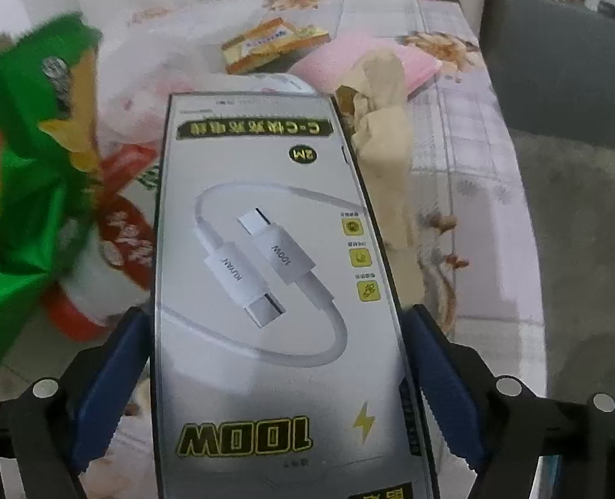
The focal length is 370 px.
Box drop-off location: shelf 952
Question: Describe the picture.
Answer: A gripper's blue and black fingers are on either side of a white box, above a patterned surface cluttered with packets and wrappers.

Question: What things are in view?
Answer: There is a boxed cable, a green packet, a red and white container, a small yellow wrapper, a pink item and a patterned cloth, with gripper fingers at the edges.

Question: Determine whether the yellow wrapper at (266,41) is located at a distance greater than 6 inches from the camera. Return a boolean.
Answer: True

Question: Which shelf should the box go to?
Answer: Shelf 952

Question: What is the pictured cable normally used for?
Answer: It is used for charging electronic devices.

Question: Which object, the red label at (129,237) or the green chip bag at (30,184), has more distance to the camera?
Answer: red label

